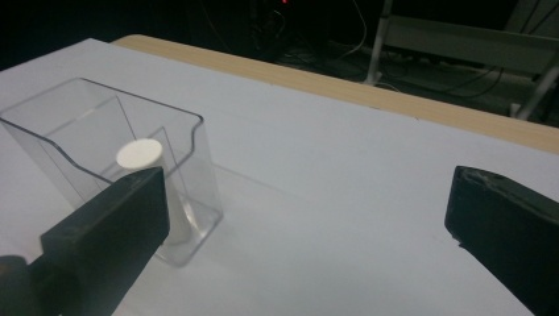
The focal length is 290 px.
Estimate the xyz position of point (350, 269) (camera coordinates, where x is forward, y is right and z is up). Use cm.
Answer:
(21.4, 5.3, -8.4)

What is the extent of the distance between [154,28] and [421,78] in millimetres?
1563

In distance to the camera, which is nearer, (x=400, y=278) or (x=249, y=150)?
(x=400, y=278)

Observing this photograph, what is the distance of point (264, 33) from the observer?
1.889 m

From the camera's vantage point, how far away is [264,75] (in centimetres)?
47.9

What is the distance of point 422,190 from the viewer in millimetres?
270

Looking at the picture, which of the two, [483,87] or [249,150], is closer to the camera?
[249,150]

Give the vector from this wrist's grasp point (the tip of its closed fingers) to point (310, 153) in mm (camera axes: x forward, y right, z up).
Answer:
(197, 25, 11)

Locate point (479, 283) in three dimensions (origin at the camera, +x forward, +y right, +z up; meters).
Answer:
(0.206, 0.145, -0.092)

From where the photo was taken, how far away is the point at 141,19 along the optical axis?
1312mm

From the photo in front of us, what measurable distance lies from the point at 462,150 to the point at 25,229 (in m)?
0.427

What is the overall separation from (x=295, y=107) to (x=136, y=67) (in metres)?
0.282

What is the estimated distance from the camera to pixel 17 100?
395mm

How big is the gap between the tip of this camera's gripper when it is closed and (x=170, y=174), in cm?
9.1

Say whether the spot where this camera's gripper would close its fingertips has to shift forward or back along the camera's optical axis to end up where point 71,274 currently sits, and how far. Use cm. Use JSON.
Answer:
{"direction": "back", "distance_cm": 5.8}

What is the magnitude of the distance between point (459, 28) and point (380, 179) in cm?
157.1

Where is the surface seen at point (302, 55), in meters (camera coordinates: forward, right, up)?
(2.005, 0.166, 0.712)

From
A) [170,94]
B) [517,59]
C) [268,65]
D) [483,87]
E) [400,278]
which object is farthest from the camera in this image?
[483,87]

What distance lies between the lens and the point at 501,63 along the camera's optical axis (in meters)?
1.473

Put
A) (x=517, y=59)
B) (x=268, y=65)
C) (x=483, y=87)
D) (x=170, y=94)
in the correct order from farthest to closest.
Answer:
(x=483, y=87) → (x=517, y=59) → (x=268, y=65) → (x=170, y=94)

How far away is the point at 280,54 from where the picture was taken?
2.010m

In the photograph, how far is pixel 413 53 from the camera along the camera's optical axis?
6.240ft

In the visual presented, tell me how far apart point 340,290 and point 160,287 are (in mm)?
129

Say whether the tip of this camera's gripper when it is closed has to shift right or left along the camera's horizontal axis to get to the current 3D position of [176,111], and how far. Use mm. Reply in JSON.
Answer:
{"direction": "left", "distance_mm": 78}

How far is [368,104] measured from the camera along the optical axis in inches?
16.41

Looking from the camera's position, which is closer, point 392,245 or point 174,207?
point 174,207

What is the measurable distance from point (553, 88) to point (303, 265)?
1958mm
